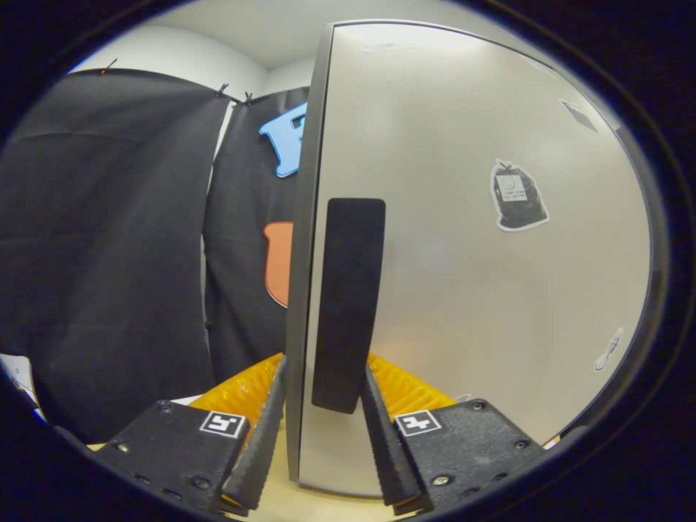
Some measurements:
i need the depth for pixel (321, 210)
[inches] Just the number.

6.8

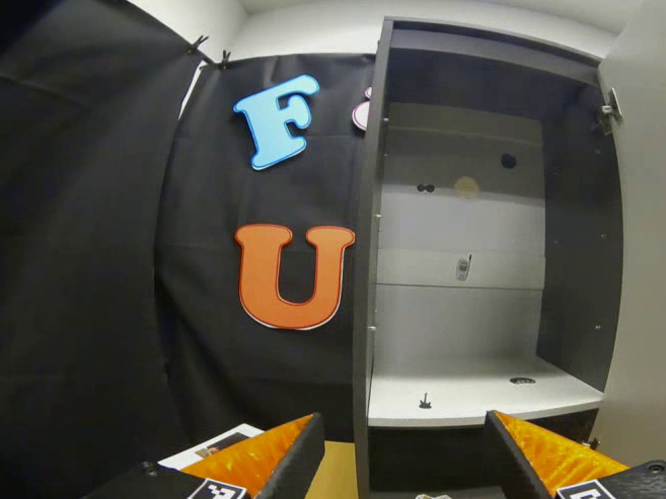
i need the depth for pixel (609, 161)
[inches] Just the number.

13.2

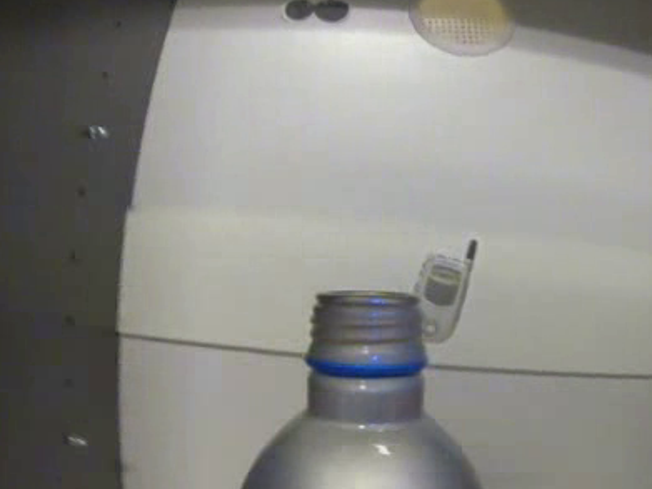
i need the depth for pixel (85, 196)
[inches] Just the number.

8.9

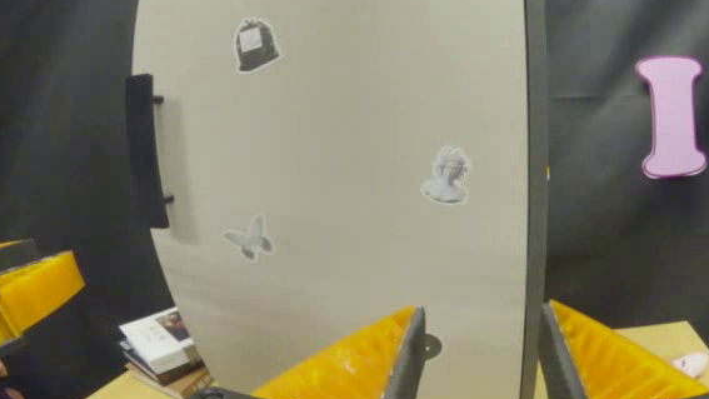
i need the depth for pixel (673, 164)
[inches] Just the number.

26.0

